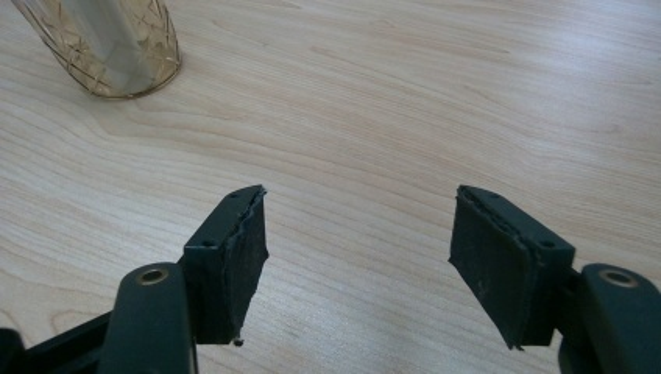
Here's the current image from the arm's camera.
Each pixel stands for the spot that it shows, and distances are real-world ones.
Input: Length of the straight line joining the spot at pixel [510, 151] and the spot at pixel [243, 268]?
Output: 178 millimeters
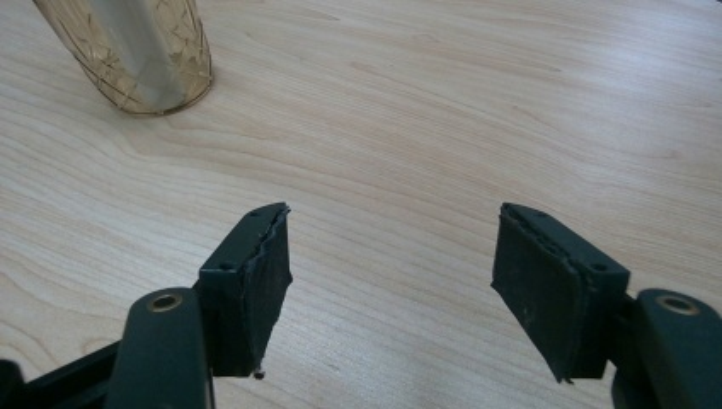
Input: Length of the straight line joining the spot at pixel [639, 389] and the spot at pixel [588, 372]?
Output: 11 millimeters
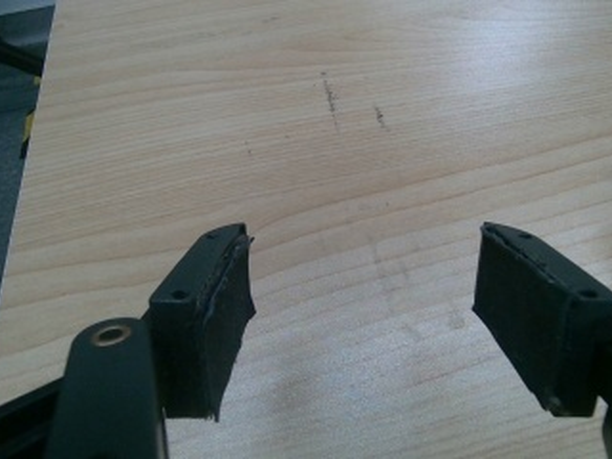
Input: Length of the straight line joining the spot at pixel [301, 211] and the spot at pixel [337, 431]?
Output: 84 millimeters
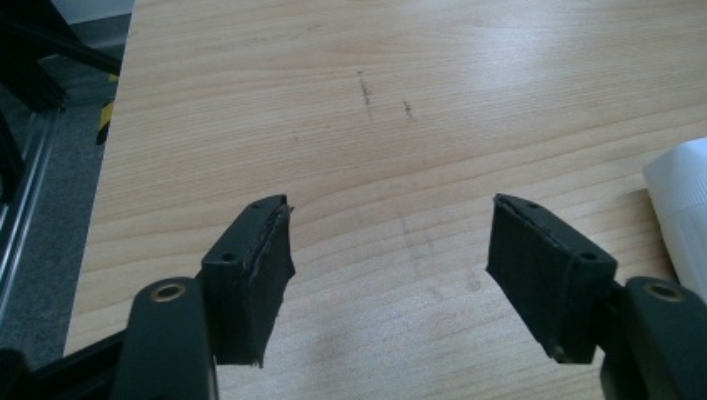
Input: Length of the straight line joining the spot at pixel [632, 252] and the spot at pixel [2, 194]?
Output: 1404 millimeters
